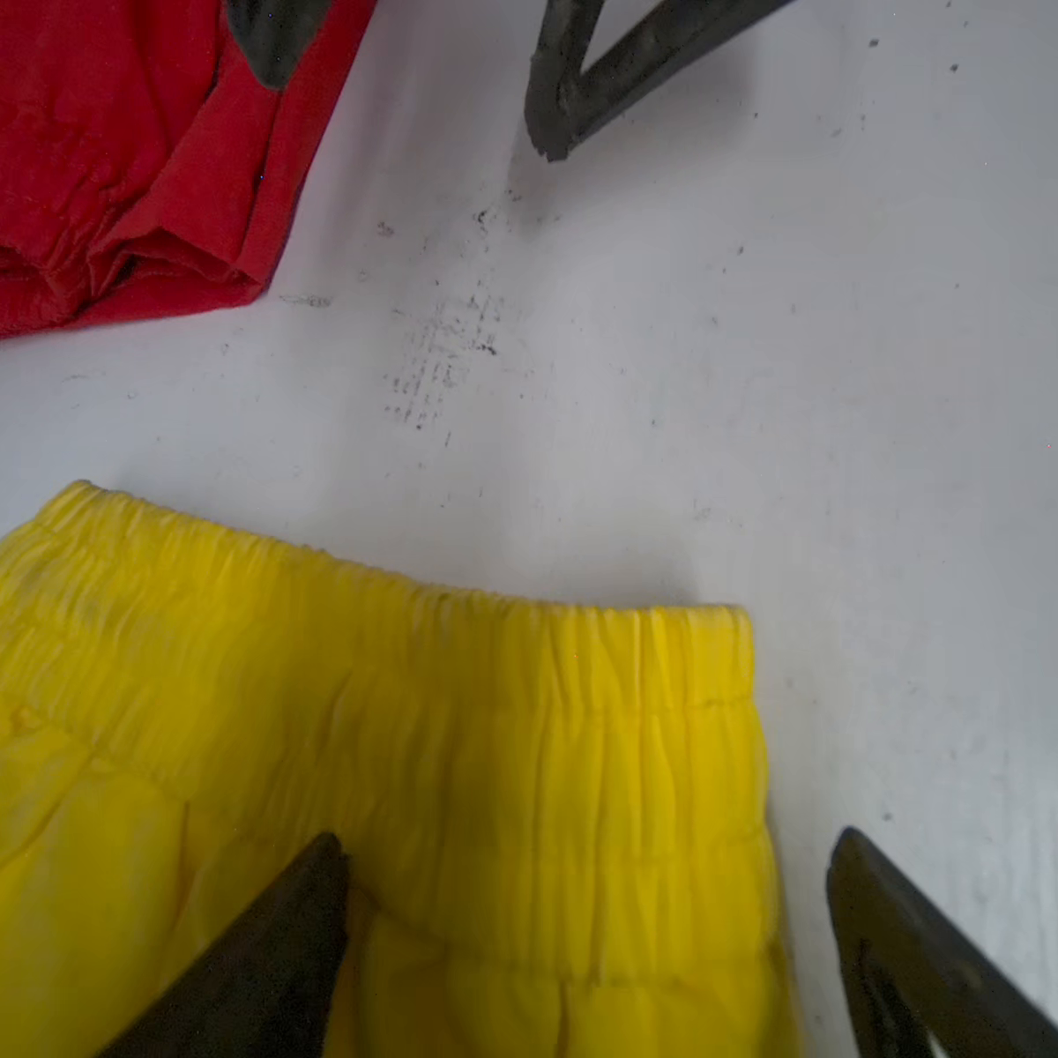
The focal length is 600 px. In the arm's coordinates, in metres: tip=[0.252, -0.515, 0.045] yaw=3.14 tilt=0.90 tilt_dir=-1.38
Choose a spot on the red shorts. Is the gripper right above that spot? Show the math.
Red shorts: pixel (6, 167)
Going straight down, the gripper lands at: (580, 858)
Gap right in the picture ~ -0.181 m
Gap up in the picture ~ 0.180 m
Picture right, in the arm's axes = (cos(yaw), sin(yaw)) = (cos(3.14), sin(3.14)) = (-1.000, 0.002)
Picture up, in the arm's axes = (-sin(yaw), cos(yaw)) = (-0.002, -1.000)
Move = gap right * picture right + gap up * picture up = -0.181 * (-1.000, 0.002) + 0.180 * (-0.002, -1.000) = (0.181, -0.180) m
New position = tip + move = (0.252, -0.515) + (0.181, -0.180) = (0.433, -0.695) m
Length of the move = sqrt(0.181**2 + (-0.180)**2) = 0.255 m
Lined up (within 0.02 m)? 0.255 >= 0.02, so no
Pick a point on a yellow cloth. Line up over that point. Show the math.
Yellow cloth: pixel (176, 692)
Going straight down, the gripper lands at: (580, 858)
Gap right in the picture ~ -0.089 m
Gap up in the picture ~ 0.028 m
Picture right, in the arm's axes = (cos(yaw), sin(yaw)) = (cos(3.14), sin(3.14)) = (-1.000, 0.002)
Picture up, in the arm's axes = (-sin(yaw), cos(yaw)) = (-0.002, -1.000)
Move = gap right * picture right + gap up * picture up = -0.089 * (-1.000, 0.002) + 0.028 * (-0.002, -1.000) = (0.089, -0.028) m
New position = tip + move = (0.252, -0.515) + (0.089, -0.028) = (0.341, -0.543) m
Length of the move = sqrt(0.089**2 + (-0.028)**2) = 0.093 m
Lined up before moving (within 0.02 m)? 0.093 >= 0.02, so no
